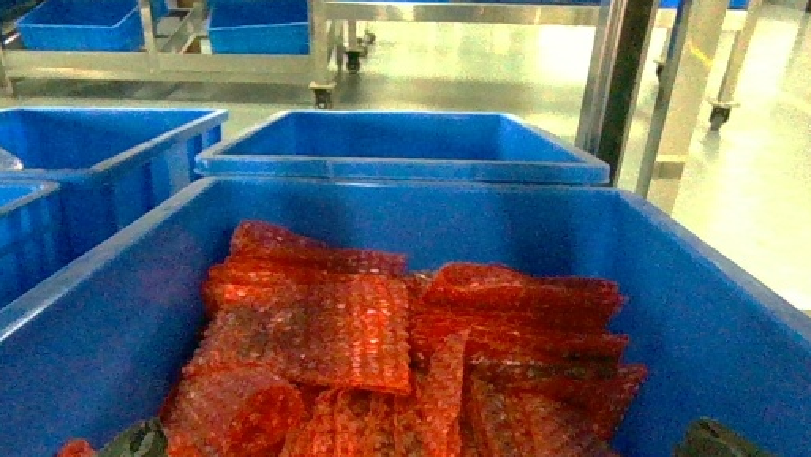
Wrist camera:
How far left/right must the TCP travel to sit in line with the blue plastic tray near <10, 372>? -> 15.0cm left, roughly.
